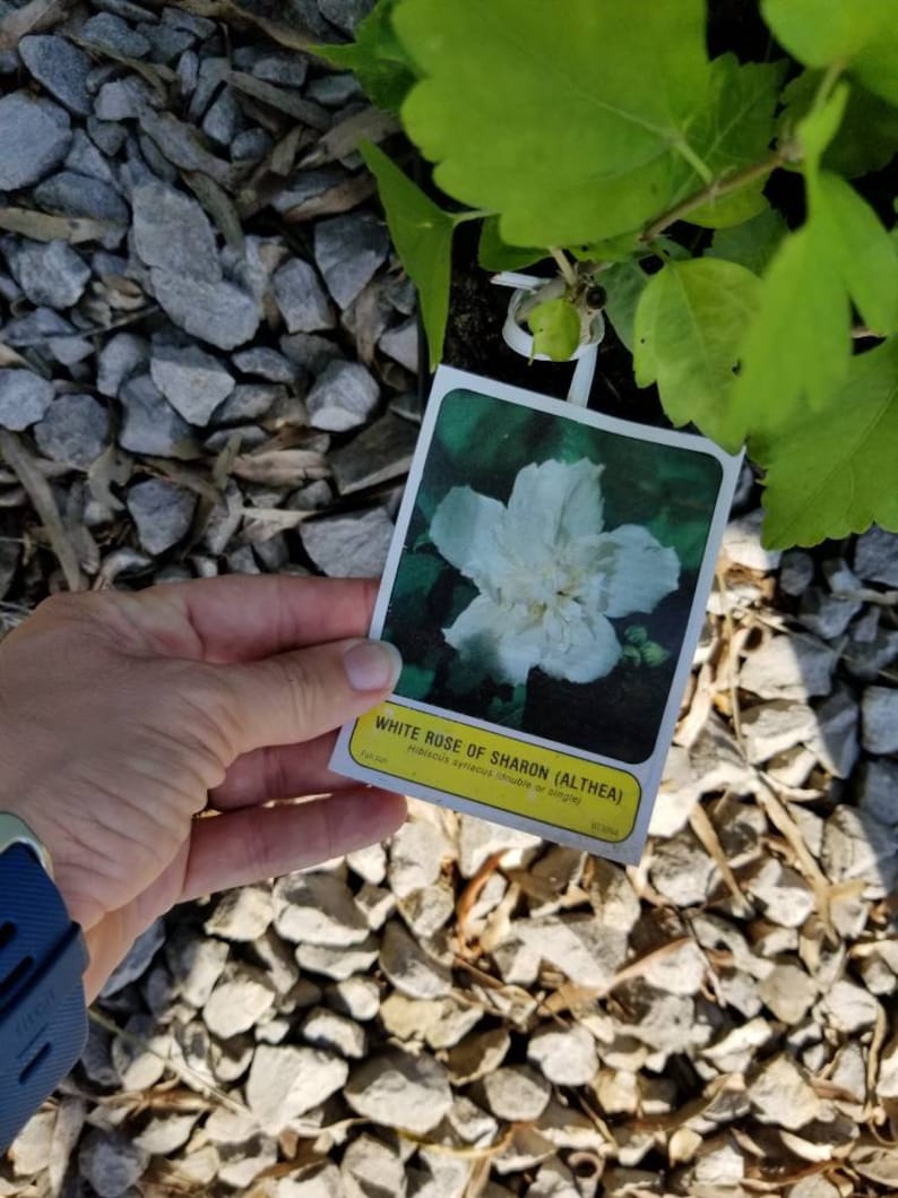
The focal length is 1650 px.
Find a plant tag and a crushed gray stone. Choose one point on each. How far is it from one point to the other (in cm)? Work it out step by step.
Plant tag: at (543, 611), depth ≈ 44.0 cm
Crushed gray stone: at (207, 308), depth ≈ 47.9 cm
Difference in the image plane ≈ 12.9 cm
Depth difference = 47.9 - 44.0 = 3.9 cm
Total distance = sqrt(difference in the image plane^2 + depth difference^2) = sqrt(12.9^2 + 3.9^2) = 13.5 cm
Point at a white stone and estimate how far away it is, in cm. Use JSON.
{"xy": [400, 1091], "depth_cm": 49.4}
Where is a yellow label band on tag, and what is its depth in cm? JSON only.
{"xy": [498, 772], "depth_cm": 43.7}
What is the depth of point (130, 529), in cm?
49.6
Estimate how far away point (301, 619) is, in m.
0.451
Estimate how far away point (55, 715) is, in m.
0.393
